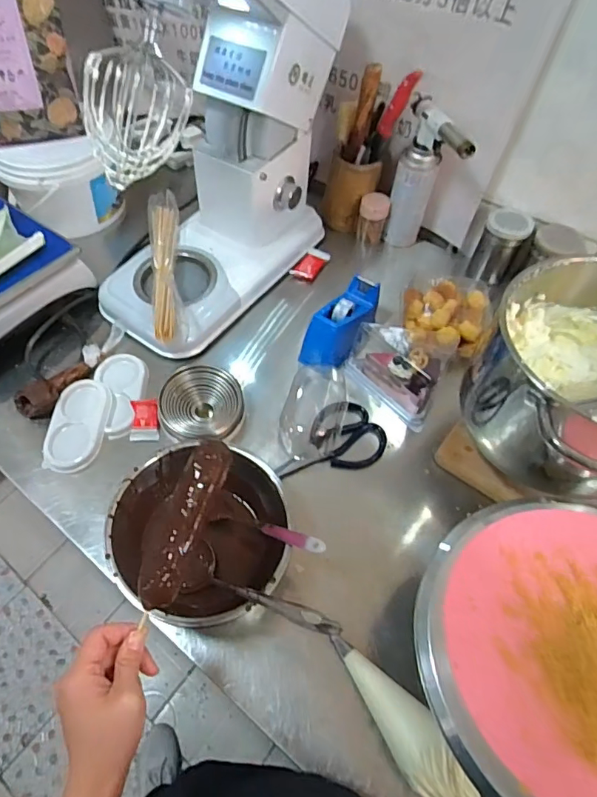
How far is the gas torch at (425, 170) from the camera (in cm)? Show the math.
Edges: (429, 99), (394, 247)
Actual size ≈ 25.2 cm
Size in pixels = √((429 − 394)² + (247 − 99)²) = 152 px
Focal length ≈ 490 px
Depth = focal length × actual size / size in pixels = 490 × 25.2 / 152 = 81.2 cm
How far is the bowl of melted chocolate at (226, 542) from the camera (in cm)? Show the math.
Edges: (104, 549), (291, 549)
Actual size ≈ 22.4 cm
Size in pixels = 291 − 104 = 187 px
Depth = focal length × actual size / size in pixels = 490 × 22.4 / 187 = 58.7 cm
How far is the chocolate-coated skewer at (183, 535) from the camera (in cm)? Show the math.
Edges: (214, 440), (137, 630)
Actual size ≈ 17.9 cm
Size in pixels = √((214 − 137)² + (630 − 440)²) = 205 px
Depth = focal length × actual size / size in pixels = 490 × 17.9 / 205 = 42.8 cm
